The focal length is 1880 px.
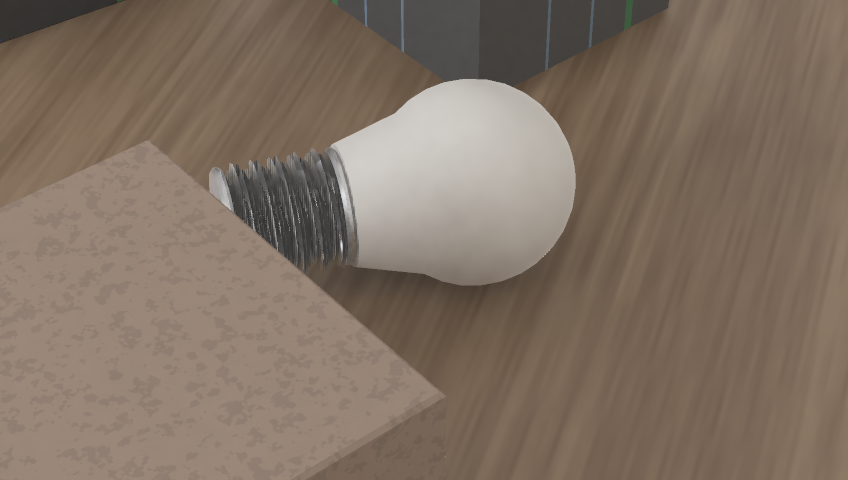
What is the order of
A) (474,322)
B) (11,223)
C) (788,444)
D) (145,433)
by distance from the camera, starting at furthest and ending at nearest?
(474,322)
(788,444)
(11,223)
(145,433)

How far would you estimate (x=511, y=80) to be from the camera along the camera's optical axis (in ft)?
1.496

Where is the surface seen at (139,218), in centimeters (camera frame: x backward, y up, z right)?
(-31.8, 0.4, -4.8)

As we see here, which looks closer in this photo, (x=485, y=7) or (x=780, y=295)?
(x=780, y=295)

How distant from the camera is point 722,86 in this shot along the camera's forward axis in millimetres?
459

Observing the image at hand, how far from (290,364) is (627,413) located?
0.105 meters

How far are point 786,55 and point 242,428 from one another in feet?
0.767

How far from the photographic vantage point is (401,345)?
15.35 inches

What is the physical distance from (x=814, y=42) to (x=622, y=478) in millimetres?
159

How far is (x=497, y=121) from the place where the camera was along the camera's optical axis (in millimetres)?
378

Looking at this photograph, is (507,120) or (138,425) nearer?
(138,425)

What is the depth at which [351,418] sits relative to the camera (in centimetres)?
28.2

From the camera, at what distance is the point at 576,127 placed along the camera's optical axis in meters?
0.446

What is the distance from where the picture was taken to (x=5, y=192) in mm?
428

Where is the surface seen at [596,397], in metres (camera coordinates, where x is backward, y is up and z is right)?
(-0.379, -0.032, 0.035)

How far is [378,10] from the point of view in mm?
470

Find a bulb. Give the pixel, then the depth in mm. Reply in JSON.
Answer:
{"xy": [420, 189], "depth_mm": 377}

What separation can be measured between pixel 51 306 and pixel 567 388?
0.121 m
